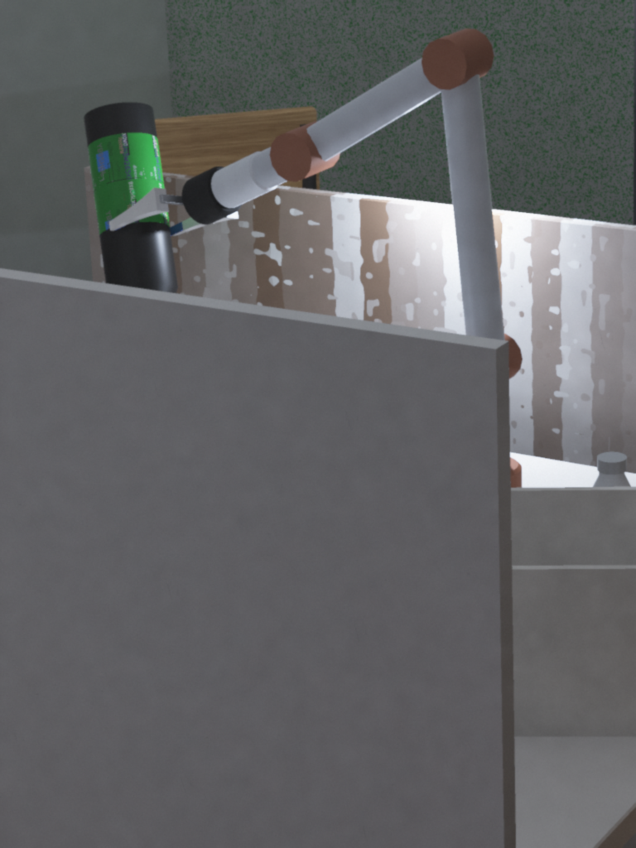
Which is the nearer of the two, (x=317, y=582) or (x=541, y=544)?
(x=317, y=582)

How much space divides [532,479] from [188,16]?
3.74 m

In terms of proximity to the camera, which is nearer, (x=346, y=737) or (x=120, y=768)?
(x=346, y=737)

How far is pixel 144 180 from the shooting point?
2.94 m

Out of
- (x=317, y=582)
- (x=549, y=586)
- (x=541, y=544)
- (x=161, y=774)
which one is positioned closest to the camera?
(x=317, y=582)

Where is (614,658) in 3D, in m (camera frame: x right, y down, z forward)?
(0.272, 0.215, 2.183)

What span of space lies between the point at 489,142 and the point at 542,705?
3844 mm

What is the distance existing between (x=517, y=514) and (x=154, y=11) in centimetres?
420.3

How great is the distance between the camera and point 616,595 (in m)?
2.16

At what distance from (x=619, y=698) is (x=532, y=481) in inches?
25.61

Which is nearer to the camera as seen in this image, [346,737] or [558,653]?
[346,737]

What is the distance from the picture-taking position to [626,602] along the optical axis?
7.095ft

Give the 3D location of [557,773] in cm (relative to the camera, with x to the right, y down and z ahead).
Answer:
(21.6, 31.5, 215.0)

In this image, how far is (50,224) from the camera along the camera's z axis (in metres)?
6.12

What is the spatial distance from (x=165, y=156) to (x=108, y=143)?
1591 millimetres

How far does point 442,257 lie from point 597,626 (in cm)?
91.8

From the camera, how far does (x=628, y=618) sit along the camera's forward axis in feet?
7.11

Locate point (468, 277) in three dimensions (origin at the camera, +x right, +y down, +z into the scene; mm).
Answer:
(170, -166, 2690)

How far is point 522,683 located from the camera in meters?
2.20

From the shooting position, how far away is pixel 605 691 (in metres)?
2.19

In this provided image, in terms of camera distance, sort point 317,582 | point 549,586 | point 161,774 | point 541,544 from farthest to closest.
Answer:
point 541,544
point 549,586
point 161,774
point 317,582

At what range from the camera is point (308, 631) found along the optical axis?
1.87 meters

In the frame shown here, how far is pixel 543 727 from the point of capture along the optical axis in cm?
221.3
